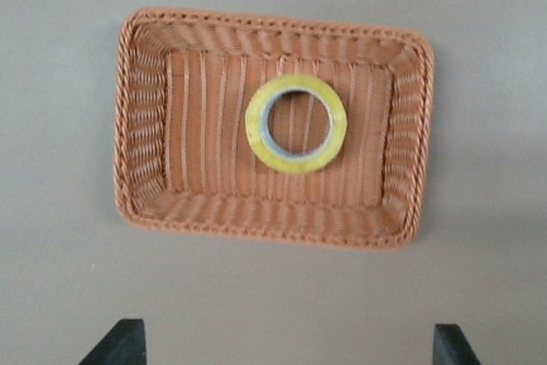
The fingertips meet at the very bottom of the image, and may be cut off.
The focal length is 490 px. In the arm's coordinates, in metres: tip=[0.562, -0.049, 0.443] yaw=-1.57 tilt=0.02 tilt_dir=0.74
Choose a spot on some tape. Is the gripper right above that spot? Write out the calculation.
Tape: pixel (279, 159)
Going straight down, the gripper lands at: (317, 188)
Gap right in the picture ≈ -0.040 m
Gap up in the picture ≈ 0.040 m
Picture right, in the arm's axes = (cos(yaw), sin(yaw)) = (cos(-1.57), sin(-1.57)) = (0.001, -1.000)
Picture up, in the arm's axes = (-sin(yaw), cos(yaw)) = (1.000, 0.001)
Move = gap right * picture right + gap up * picture up = -0.040 * (0.001, -1.000) + 0.040 * (1.000, 0.001) = (0.040, 0.040) m
Goal = tip + move = (0.562, -0.049) + (0.040, 0.040) = (0.602, -0.009) m
Distance to move = sqrt(0.040^2 + 0.040^2) = 0.057 m
Lined up (within 0.02 m)? 0.057 >= 0.02, so no
